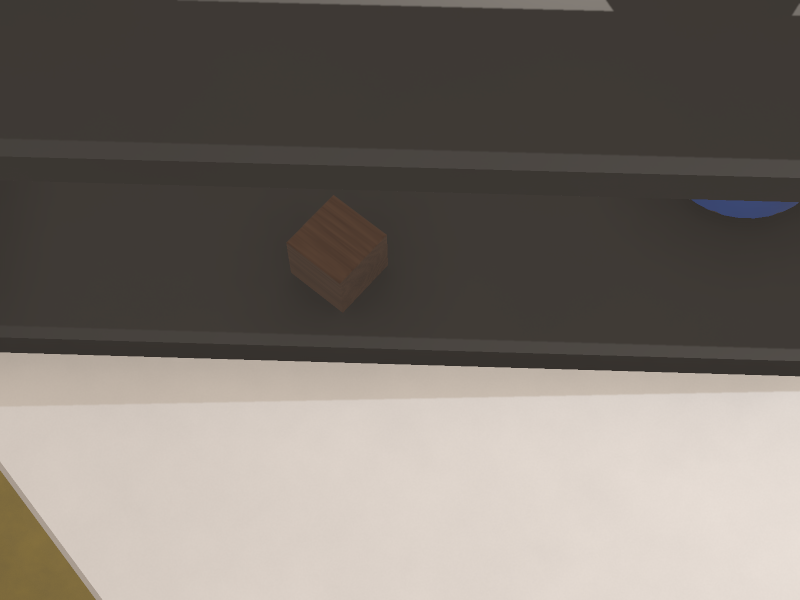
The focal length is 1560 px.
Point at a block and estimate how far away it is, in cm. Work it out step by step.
Position in the image: (337, 253)
Endpoints: (306, 223), (370, 283)
Size in pixels = sqrt((370 - 306)^2 + (283 - 223)^2) = 88 px
Actual size: about 3.7 cm
Distance = focal length * actual size / size in pixels = 1560 * 3.7 / 88 = 65.6 cm
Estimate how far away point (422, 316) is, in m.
0.64
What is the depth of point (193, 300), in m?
0.65
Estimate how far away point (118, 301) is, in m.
0.65
